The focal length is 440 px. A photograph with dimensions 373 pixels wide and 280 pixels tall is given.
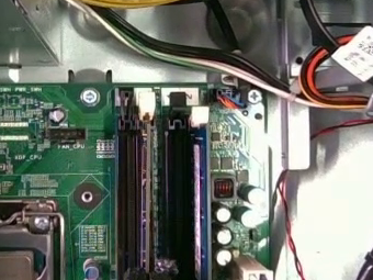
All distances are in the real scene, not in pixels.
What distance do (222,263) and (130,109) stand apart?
0.075m

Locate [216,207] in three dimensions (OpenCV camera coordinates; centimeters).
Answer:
(1.2, 2.8, 19.0)

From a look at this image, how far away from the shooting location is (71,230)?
18.7 centimetres

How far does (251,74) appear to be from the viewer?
7.53 inches

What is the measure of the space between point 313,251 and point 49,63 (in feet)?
0.501

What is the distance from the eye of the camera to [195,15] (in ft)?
0.671

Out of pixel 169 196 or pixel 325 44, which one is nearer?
pixel 325 44

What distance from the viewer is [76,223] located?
18.7cm

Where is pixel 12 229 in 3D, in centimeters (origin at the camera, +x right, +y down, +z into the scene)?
(-7.4, 3.8, 17.8)

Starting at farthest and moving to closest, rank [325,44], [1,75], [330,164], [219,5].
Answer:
[330,164], [219,5], [1,75], [325,44]

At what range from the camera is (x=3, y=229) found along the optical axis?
17.7cm

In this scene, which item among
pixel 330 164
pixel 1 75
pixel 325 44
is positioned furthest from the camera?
pixel 330 164

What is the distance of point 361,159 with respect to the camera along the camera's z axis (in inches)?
9.00

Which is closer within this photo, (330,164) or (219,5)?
(219,5)

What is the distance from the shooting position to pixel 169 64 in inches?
7.89

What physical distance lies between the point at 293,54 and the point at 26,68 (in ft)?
0.404

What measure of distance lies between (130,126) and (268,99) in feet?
0.218

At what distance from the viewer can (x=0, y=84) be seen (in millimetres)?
179

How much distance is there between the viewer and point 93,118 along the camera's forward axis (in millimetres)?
187

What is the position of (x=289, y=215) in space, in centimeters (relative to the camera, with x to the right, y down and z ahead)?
(4.8, 3.6, 21.9)

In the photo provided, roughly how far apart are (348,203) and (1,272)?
6.53 inches

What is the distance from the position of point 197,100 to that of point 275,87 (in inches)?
1.31

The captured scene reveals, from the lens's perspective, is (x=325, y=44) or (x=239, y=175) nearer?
(x=325, y=44)
